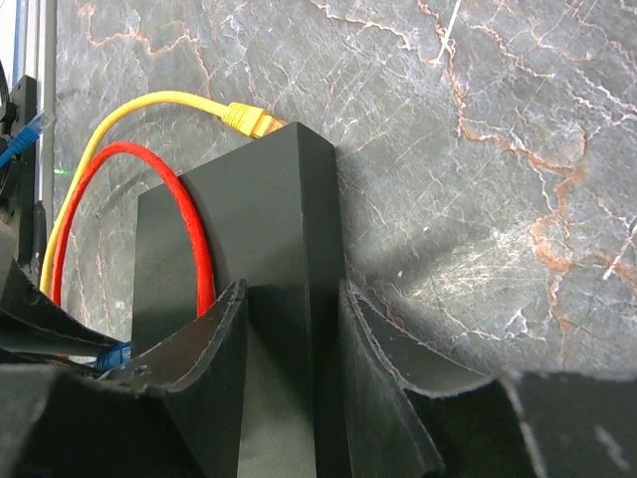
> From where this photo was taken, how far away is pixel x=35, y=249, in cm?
32 cm
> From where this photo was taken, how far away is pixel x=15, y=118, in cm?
39 cm
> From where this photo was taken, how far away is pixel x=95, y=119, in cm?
31 cm
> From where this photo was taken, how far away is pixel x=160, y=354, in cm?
8 cm
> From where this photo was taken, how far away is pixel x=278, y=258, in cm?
15 cm
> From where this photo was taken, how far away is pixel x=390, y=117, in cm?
16 cm
